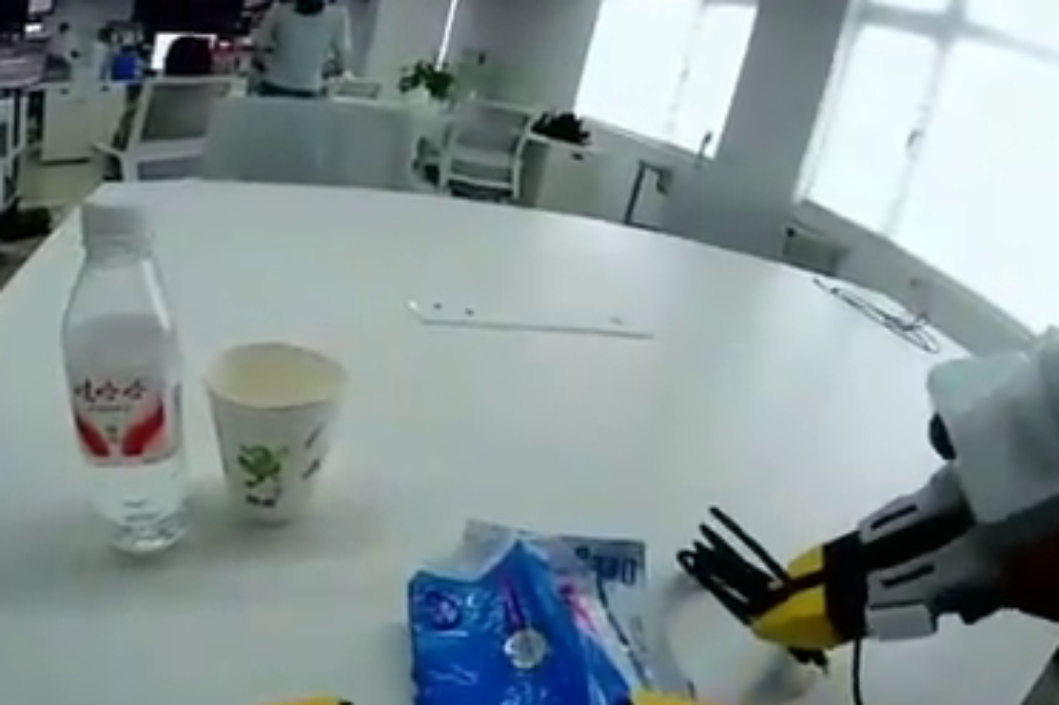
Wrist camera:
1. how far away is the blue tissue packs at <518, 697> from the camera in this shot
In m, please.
~0.234 m
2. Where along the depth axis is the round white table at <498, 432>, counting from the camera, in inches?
~17.5 in
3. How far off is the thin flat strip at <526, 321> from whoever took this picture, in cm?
~64.2 cm
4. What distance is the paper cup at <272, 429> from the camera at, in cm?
~27.7 cm
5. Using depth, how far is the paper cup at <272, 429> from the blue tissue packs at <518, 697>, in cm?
~16.6 cm
